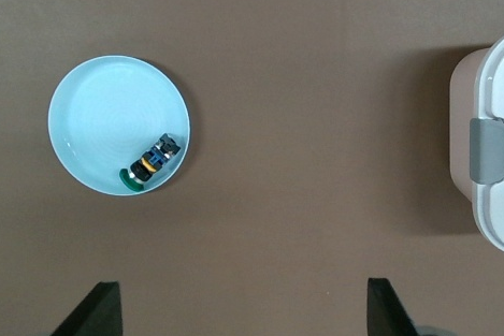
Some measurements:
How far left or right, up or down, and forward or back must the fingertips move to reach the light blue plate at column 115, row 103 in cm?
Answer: Left: 20.0 centimetres, then up: 6.3 centimetres, then forward: 39.5 centimetres.
